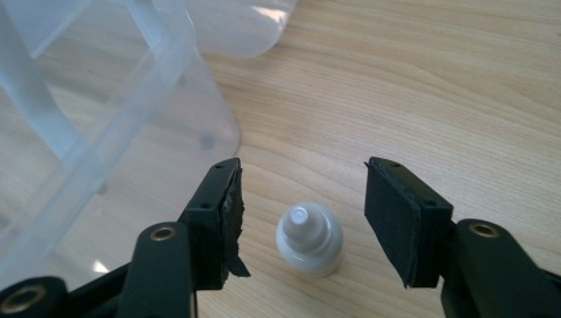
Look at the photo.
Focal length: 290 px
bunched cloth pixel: Can't see any bunched cloth.
